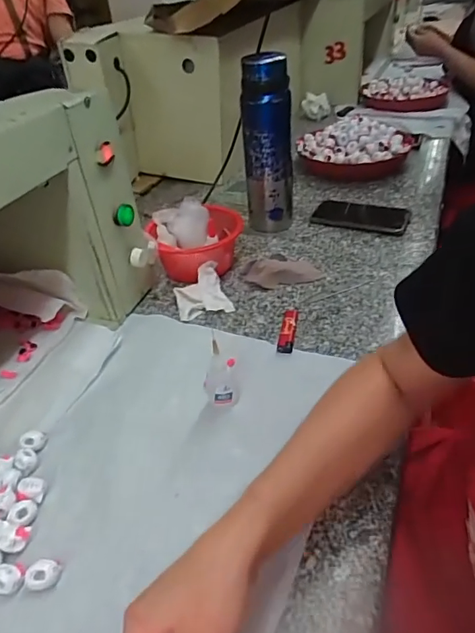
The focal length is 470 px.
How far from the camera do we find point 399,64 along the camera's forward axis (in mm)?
1747

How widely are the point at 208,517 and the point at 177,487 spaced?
0.041m

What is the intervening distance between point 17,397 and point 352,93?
4.806 feet

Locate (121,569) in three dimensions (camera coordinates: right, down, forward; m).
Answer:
(-0.097, 0.212, 0.396)

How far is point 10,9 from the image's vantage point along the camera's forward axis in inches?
62.81

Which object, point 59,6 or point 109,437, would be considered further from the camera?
point 59,6

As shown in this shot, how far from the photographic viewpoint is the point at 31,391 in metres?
0.556

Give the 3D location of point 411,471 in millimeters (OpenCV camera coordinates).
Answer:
(186, 165, 505)

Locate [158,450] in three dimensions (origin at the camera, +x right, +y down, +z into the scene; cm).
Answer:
(-8.2, 13.8, 48.7)

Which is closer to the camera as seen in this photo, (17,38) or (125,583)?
(125,583)

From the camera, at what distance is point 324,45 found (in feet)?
4.345

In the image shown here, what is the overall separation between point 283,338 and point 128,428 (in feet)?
0.714

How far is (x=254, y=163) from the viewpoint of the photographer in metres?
0.762

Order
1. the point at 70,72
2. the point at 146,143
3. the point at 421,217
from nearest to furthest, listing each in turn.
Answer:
the point at 421,217
the point at 70,72
the point at 146,143

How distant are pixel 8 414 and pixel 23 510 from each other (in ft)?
0.427

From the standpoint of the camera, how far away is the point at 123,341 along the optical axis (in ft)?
2.023

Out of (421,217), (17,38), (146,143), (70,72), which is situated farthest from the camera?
(17,38)

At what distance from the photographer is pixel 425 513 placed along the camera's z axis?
1.537 ft

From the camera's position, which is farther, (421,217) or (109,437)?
(421,217)

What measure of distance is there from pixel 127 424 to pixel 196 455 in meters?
0.087

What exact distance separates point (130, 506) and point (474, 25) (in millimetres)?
1579

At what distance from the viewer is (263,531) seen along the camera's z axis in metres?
0.297

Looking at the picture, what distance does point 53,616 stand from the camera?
1.211ft
